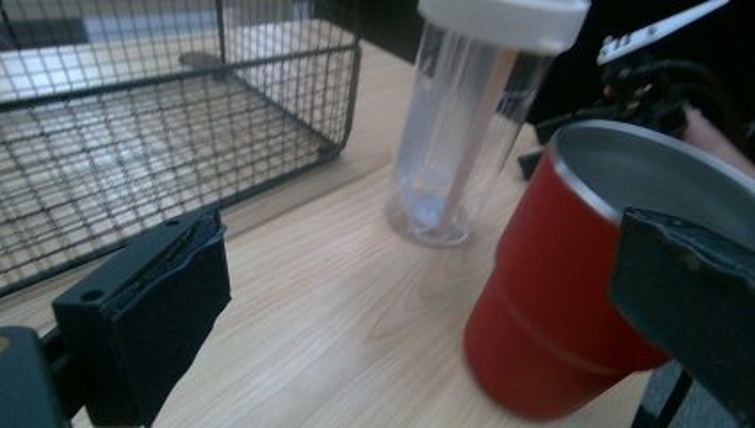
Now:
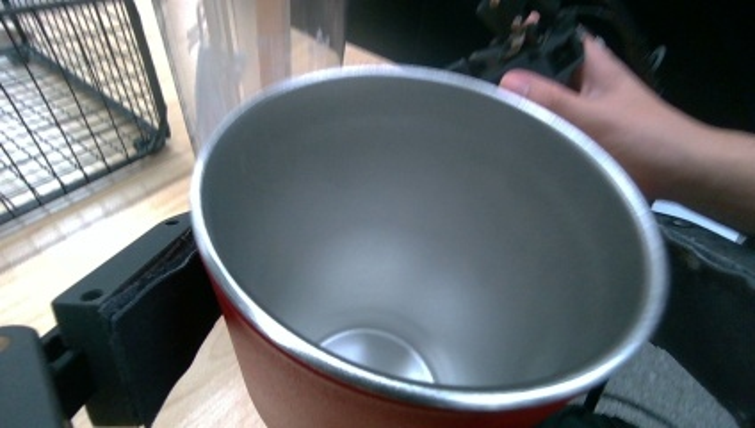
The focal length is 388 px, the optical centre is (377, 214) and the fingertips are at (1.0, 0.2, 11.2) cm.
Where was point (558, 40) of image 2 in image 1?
[669, 108]
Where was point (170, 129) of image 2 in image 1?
[346, 143]
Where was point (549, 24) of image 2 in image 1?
[662, 95]
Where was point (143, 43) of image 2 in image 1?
[354, 80]
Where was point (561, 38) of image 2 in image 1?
[672, 107]
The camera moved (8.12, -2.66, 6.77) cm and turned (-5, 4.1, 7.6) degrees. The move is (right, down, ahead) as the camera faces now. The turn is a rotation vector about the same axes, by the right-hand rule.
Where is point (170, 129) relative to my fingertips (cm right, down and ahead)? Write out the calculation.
Same point in image 1: (346, 143)
Lens distortion: small
With the camera's turn undone = (346, 143) rotated by (5, -4.1, -7.6) degrees = (305, 113)
Shift in x = 305 − 170 = 135 px
Pixels from centre = 305 − 377 = -72 px
Depth = (focal length × move right − pixels from centre × move ahead) / shift = (388 × 8.12 − (-72) × 6.77) / 135 = (3150.56 − (-487.44)) / 135 = 3638 / 135 = 26.9 cm
Right of the camera ≈ -14.5 cm
Down from the camera ≈ -6.0 cm
From the fingertips = (right, down, depth) − fingertips = (-14.5, -6.0, 26.9) − (1.0, 0.2, 11.2) = (-15.5, -6.2, 15.7) cm
If I closed now, would that point be between the fingertips? no
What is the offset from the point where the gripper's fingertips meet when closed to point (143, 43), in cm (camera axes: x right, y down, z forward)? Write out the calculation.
Same point in image 1: (354, 80)
Lens distortion: small
With the camera's turn undone = (354, 80) rotated by (5, -4.1, -7.6) degrees = (304, 46)
Shift in x = 304 − 143 = 161 px
Pixels from centre = 304 − 377 = -73 px
Depth = (focal length × move right − pixels from centre × move ahead) / shift = (388 × 8.12 − (-73) × 6.77) / 161 = (3150.56 − (-494.21)) / 161 = 3644.77 / 161 = 22.6 cm
Right of the camera ≈ -13.8 cm
Down from the camera ≈ -10.1 cm
From the fingertips = (right, down, depth) − fingertips = (-13.8, -10.1, 22.6) − (1.0, 0.2, 11.2) = (-14.8, -10.3, 11.4) cm
If I closed now, would that point be between the fingertips? no
